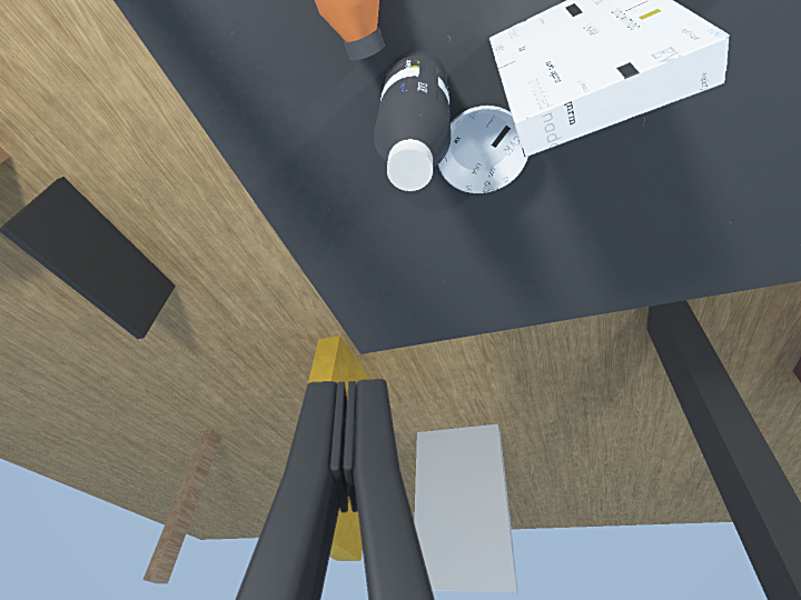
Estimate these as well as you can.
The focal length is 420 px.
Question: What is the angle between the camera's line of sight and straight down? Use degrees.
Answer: 47

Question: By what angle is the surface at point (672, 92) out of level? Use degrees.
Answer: 0

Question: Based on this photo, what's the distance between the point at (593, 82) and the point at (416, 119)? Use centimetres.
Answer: 10.8

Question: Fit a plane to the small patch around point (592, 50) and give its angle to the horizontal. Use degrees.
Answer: 90

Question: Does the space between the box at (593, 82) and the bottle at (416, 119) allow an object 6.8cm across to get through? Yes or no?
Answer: no

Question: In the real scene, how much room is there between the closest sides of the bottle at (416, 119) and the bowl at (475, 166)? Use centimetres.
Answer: 1.1

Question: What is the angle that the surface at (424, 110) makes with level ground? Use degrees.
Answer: 63

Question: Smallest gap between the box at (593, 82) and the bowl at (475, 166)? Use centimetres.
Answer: 2.5

